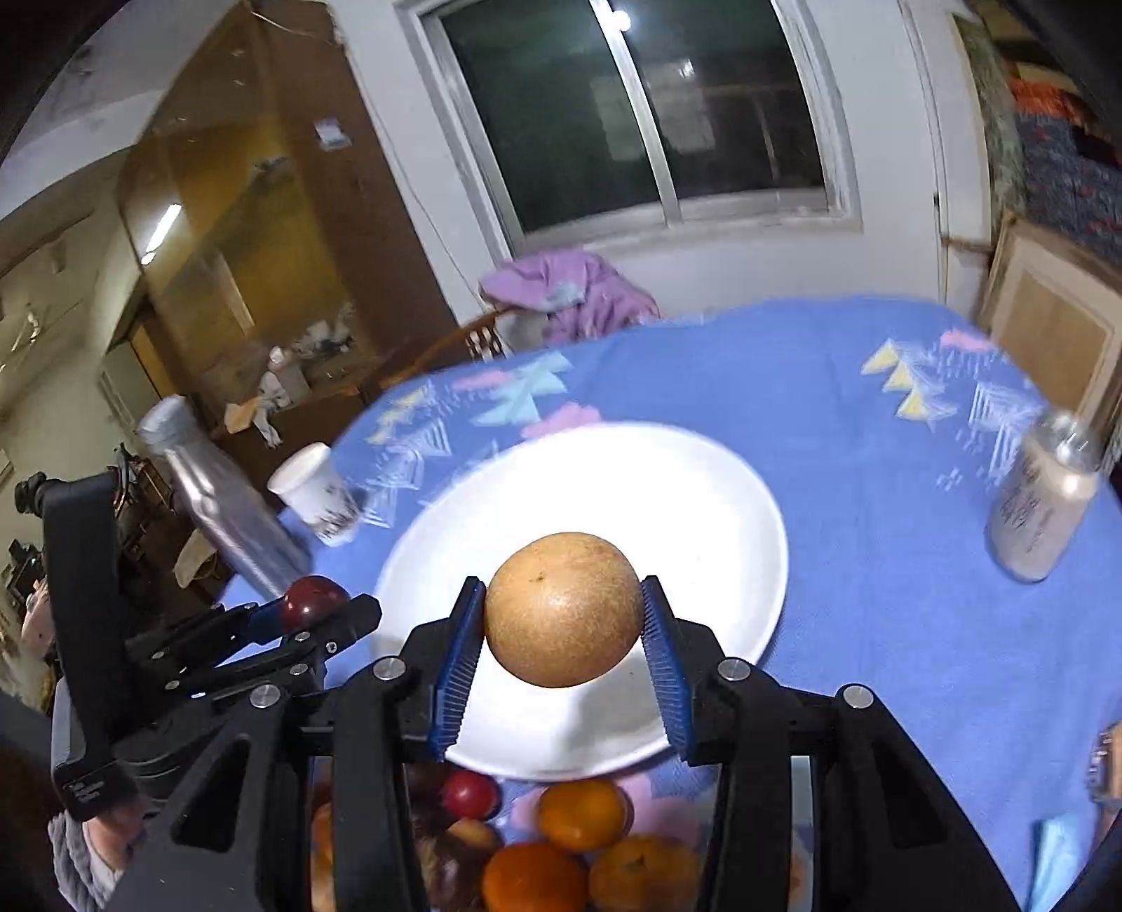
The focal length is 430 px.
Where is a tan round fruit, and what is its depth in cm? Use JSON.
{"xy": [562, 615], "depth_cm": 10.1}
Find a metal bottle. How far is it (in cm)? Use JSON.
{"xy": [231, 514], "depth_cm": 29.4}
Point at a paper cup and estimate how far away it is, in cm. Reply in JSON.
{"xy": [306, 483], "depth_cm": 34.4}
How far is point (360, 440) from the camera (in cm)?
55.0
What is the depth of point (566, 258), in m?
0.978
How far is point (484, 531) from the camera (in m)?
0.321
